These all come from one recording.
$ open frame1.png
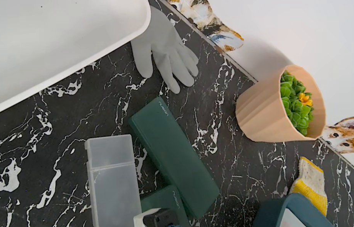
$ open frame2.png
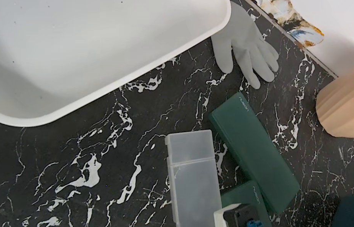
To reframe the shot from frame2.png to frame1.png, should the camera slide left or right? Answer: right
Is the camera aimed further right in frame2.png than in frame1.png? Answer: no
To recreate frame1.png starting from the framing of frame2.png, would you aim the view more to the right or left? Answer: right
